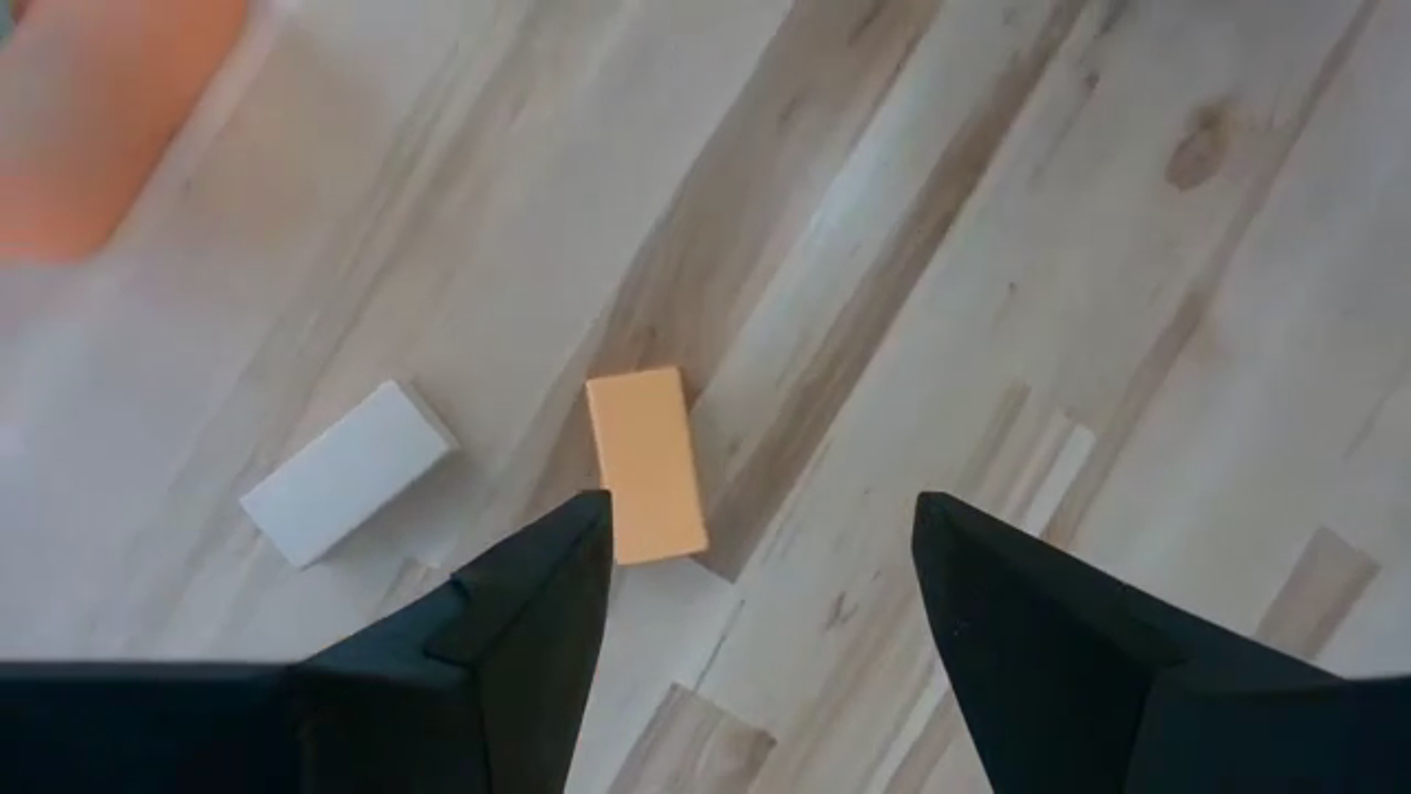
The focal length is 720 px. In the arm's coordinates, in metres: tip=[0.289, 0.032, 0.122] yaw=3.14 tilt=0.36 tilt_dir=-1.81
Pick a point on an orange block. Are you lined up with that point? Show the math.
Orange block: pixel (644, 466)
Where the gripper would land: (708, 460)
Error right in the picture: about -0.021 m
Error up in the picture: about -0.001 m
Picture right, in the arm's axes = (cos(yaw), sin(yaw)) = (cos(3.14), sin(3.14)) = (-1.000, 0.002)
Picture up, in the arm's axes = (-sin(yaw), cos(yaw)) = (-0.002, -1.000)
Move = error right * picture right + error up * picture up = -0.021 * (-1.000, 0.002) + (-0.001) * (-0.002, -1.000) = (0.021, 0.001) m
Target = tip + move = (0.289, 0.032) + (0.021, 0.001) = (0.310, 0.033) m
Distance to move = sqrt(0.021^2 + 0.001^2) = 0.021 m
Lined up (within 0.02 m)? 0.021 >= 0.02, so no
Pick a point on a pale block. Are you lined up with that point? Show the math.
Pale block: pixel (345, 468)
Where the gripper would land: (708, 460)
Error right in the picture: about -0.115 m
Error up in the picture: about -0.001 m
Picture right, in the arm's axes = (cos(yaw), sin(yaw)) = (cos(3.14), sin(3.14)) = (-1.000, 0.002)
Picture up, in the arm's axes = (-sin(yaw), cos(yaw)) = (-0.002, -1.000)
Move = error right * picture right + error up * picture up = -0.115 * (-1.000, 0.002) + (-0.001) * (-0.002, -1.000) = (0.115, 0.001) m
Target = tip + move = (0.289, 0.032) + (0.115, 0.001) = (0.404, 0.033) m
Distance to move = sqrt(0.115^2 + 0.001^2) = 0.115 m
Lined up (within 0.02 m)? 0.115 >= 0.02, so no
